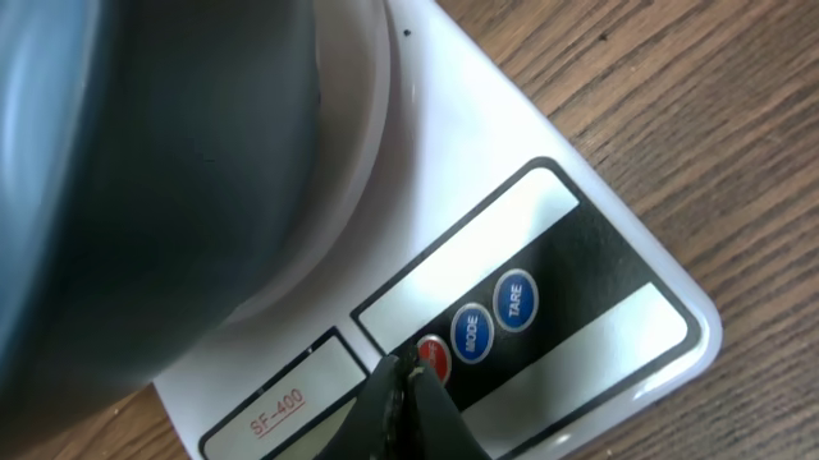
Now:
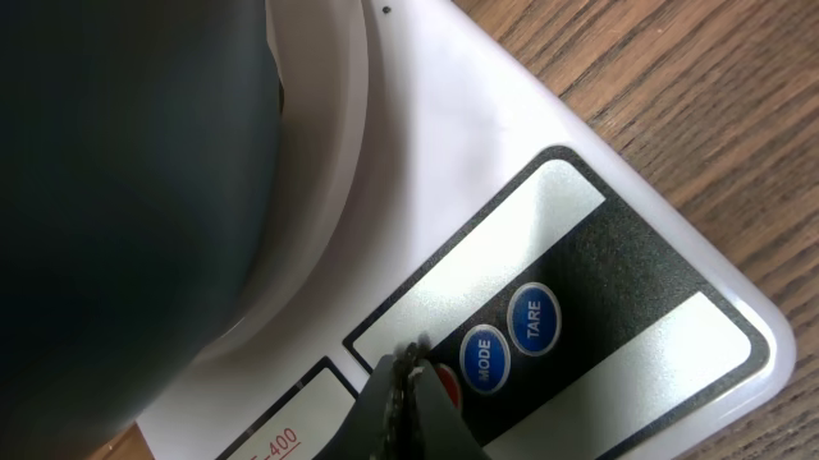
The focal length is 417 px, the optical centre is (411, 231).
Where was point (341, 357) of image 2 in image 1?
[347, 327]
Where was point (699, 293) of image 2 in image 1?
[649, 284]
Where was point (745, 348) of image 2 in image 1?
[683, 330]
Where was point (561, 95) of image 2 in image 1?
[549, 115]
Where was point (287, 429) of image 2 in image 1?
[294, 390]
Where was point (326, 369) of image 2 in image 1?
[334, 338]
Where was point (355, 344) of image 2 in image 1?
[360, 316]
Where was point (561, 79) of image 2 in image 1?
[550, 102]
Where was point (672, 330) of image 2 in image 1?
[626, 313]
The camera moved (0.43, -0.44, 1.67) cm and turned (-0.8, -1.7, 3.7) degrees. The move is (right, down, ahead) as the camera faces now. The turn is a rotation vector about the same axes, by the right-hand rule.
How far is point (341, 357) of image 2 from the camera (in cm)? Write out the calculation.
Match in image 1: (347, 327)
Lens distortion: small
Without the rotation = (347, 327) rotated by (0.8, 1.7, -3.7) degrees = (366, 324)
Disparity in y = 324 - 357 = -33 px
Pixels from centre = 324 - 231 = 93 px
Depth = (focal length * move down - pixels from centre * move ahead) / disparity = (417 * (-0.44) - 93 * 1.67) / (-33) = (-183.48 - 155.31) / (-33) = -338.79 / (-33) = 10.3 cm
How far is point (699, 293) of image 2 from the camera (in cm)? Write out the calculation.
Match in image 1: (649, 284)
Lens distortion: small
Without the rotation = (649, 284) rotated by (0.8, 1.7, -3.7) degrees = (668, 263)
Disparity in x = 668 - 699 = -31 px
Pixels from centre = 668 - 411 = 257 px
Depth = (focal length * move right - pixels from centre * move ahead) / disparity = (417 * 0.43 - 257 * 1.67) / (-31) = (179.31 - 429.19) / (-31) = -249.88 / (-31) = 8.1 cm
